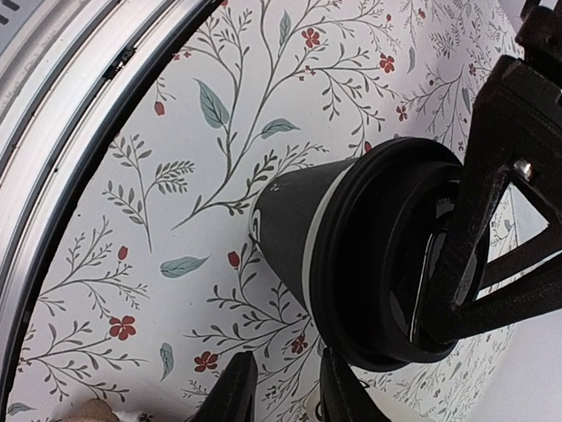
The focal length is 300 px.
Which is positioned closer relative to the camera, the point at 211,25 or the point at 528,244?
the point at 528,244

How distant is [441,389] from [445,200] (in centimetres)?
40.7

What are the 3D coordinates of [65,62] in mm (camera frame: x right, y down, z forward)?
(-127, -87, 131)

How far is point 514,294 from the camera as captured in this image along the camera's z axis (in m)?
0.066

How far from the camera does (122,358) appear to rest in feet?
0.538

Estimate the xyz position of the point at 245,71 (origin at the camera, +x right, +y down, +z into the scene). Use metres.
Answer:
(-0.023, -0.090, 0.180)

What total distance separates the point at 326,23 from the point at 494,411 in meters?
0.715

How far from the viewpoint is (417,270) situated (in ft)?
0.287

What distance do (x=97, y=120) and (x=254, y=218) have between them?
11.4cm

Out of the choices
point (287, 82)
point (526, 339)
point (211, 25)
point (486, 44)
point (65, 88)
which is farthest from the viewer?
point (526, 339)

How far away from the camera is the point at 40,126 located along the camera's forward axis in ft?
0.428

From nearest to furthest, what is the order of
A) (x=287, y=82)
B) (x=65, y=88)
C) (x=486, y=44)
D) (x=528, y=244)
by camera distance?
(x=528, y=244) < (x=65, y=88) < (x=287, y=82) < (x=486, y=44)

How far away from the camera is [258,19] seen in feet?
0.588

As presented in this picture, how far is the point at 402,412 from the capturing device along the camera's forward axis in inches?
6.99

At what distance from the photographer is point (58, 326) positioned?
144 millimetres

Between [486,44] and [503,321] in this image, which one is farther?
[486,44]

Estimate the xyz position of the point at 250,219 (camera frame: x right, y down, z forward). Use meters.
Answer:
(-0.020, 0.005, 0.193)

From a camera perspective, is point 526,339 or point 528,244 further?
point 526,339

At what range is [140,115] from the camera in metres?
0.157

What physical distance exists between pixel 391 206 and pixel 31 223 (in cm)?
18.4

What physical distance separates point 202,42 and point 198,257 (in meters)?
0.135

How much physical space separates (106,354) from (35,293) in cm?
6.0

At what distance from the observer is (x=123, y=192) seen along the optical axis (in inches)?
6.21
